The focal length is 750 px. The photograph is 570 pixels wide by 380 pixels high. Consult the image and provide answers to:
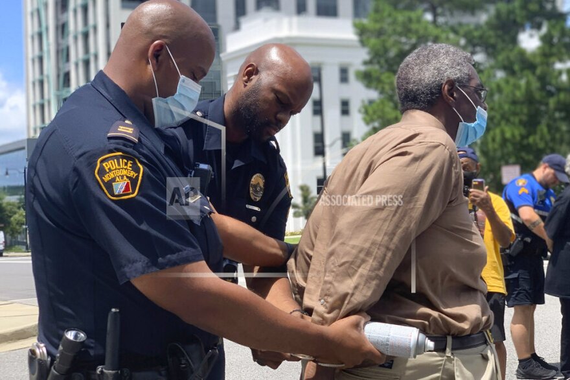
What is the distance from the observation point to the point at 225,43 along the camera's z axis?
3.45 metres

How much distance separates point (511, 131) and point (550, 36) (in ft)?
12.0

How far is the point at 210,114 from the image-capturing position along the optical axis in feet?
9.14

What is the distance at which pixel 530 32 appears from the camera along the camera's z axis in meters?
28.5

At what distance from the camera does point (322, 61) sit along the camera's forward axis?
41094mm

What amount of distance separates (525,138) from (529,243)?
21.7 metres

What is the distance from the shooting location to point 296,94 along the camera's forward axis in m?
2.74

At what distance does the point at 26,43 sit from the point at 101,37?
6.39 feet

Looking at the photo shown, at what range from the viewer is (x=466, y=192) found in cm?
454

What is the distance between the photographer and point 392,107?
2917 cm

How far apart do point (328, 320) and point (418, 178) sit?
1.59 ft

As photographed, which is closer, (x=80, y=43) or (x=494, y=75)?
(x=80, y=43)

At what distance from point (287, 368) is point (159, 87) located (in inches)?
175

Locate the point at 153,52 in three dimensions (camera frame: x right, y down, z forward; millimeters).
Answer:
(-349, -365, 2004)

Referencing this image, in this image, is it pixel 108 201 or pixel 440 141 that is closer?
pixel 108 201

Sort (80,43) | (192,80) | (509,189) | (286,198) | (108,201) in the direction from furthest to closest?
(80,43) > (509,189) > (286,198) > (192,80) > (108,201)

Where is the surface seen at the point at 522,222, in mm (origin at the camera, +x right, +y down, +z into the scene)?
(1952, 264, 6188)

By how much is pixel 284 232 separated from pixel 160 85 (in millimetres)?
971

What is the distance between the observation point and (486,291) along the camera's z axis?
8.25 feet

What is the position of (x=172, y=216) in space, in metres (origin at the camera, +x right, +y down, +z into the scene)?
(-0.28, 0.07, 1.86)

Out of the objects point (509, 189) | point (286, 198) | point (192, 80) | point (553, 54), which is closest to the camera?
point (192, 80)

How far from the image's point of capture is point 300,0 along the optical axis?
2231 inches

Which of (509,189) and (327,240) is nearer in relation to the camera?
(327,240)
